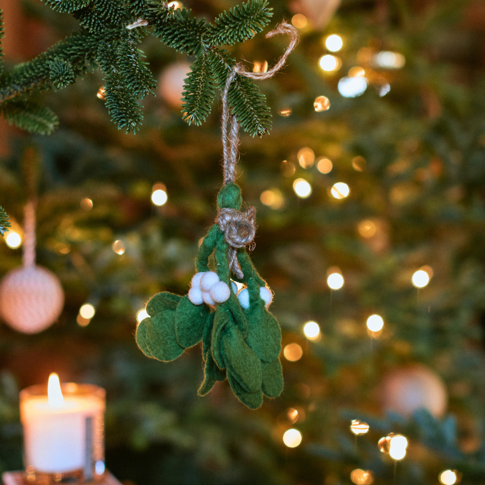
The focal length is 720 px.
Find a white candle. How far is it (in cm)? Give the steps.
Location: (63, 426)
Endpoints: (56, 374), (64, 472)
Size in pixels = √((64 − 56)² + (472 − 374)²) = 98 px
Real size ≈ 9.3 cm
Distance = focal length × real size ÷ size in pixels = 720 × 9.3 ÷ 98 = 68.3 cm
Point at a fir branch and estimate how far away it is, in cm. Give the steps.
Location: (241, 95)
Endpoints: (212, 48), (265, 133)
Size in pixels = √((265 − 212)² + (133 − 48)²) = 100 px
Real size ≈ 6.2 cm
Distance = focal length × real size ÷ size in pixels = 720 × 6.2 ÷ 100 = 44.6 cm
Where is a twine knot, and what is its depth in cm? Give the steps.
Location: (236, 233)
Endpoints: (236, 211), (236, 276)
Size in pixels = 276 − 211 = 65 px
Real size ≈ 4.1 cm
Distance = focal length × real size ÷ size in pixels = 720 × 4.1 ÷ 65 = 45.4 cm
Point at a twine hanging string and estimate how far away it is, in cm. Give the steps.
Location: (225, 216)
Endpoints: (231, 270), (280, 24)
Size in pixels = √((280 − 231)² + (270 − 24)²) = 251 px
Real size ≈ 15.7 cm
Distance = focal length × real size ÷ size in pixels = 720 × 15.7 ÷ 251 = 45.0 cm
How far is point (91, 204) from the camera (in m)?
0.892
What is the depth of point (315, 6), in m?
0.905
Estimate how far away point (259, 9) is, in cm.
42.6
